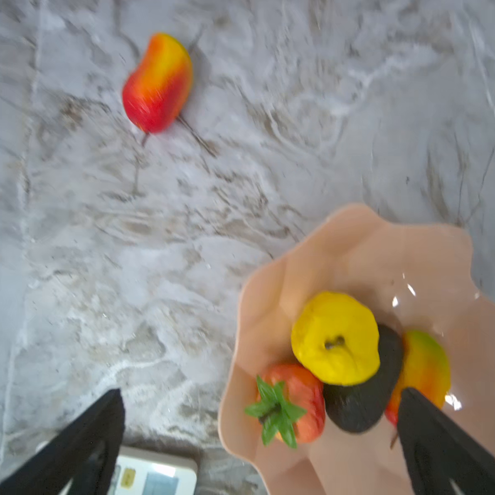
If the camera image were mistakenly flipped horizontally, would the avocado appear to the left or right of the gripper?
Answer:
Left
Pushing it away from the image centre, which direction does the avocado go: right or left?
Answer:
Right
